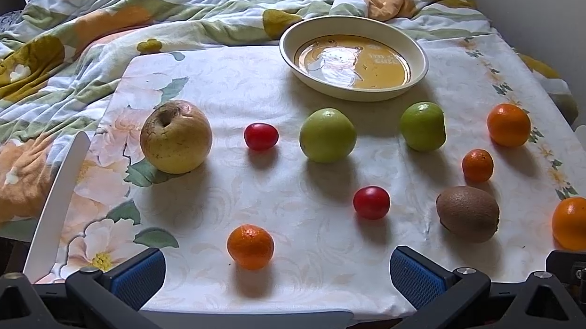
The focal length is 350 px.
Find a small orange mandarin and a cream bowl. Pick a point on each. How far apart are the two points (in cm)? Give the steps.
Small orange mandarin: at (249, 244), depth: about 26.2 cm
Cream bowl: at (307, 30), depth: about 48.4 cm
Offset across the image: about 26.9 cm
Depth offset = 48.4 - 26.2 = 22.2 cm
Total distance = sqrt(offset across the image^2 + depth offset^2) = sqrt(26.9^2 + 22.2^2) = 34.9 cm
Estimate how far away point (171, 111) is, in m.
0.317
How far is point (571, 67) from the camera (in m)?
0.736
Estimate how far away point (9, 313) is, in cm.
6.9
